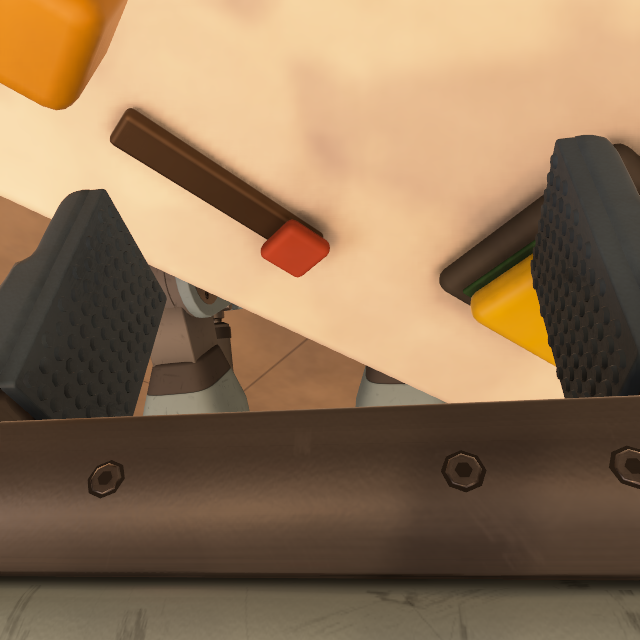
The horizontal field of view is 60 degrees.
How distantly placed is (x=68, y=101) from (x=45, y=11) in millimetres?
21

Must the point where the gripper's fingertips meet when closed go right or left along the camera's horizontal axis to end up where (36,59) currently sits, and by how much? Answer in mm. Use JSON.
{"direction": "left", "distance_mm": 62}

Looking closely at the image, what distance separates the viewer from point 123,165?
0.854 ft

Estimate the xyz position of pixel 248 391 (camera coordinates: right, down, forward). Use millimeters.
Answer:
(-250, 250, 1925)

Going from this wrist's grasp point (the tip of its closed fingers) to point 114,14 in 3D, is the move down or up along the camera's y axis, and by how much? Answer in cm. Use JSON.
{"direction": "up", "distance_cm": 4.6}

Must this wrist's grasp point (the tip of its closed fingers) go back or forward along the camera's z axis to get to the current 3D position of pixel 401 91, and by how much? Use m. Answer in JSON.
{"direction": "forward", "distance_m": 0.095}

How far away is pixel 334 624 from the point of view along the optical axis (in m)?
0.05

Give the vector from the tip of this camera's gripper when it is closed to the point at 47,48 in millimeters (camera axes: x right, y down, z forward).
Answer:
(-59, -36, -15)

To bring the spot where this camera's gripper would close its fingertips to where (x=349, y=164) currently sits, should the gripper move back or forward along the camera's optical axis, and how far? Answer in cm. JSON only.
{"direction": "forward", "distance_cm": 12.4}

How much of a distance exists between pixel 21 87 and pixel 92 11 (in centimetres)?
2.5

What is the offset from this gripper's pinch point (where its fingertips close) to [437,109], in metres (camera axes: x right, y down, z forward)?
(0.047, -0.067, 0.100)

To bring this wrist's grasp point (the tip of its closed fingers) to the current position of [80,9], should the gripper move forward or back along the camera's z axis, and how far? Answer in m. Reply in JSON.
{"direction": "back", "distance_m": 0.020}

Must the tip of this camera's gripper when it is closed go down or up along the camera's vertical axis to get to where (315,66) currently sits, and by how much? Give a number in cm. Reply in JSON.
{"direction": "up", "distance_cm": 8.0}

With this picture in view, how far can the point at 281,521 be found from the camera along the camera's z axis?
61mm

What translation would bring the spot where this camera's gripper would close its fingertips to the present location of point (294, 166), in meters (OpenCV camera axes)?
(-0.014, -0.050, 0.126)

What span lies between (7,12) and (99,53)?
2.1 centimetres

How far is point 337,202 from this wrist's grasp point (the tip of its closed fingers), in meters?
0.15

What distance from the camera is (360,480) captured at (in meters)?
0.06

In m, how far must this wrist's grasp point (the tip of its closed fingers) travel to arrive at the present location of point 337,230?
0.16

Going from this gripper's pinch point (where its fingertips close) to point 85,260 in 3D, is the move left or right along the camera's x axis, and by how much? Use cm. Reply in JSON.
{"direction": "left", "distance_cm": 5.0}
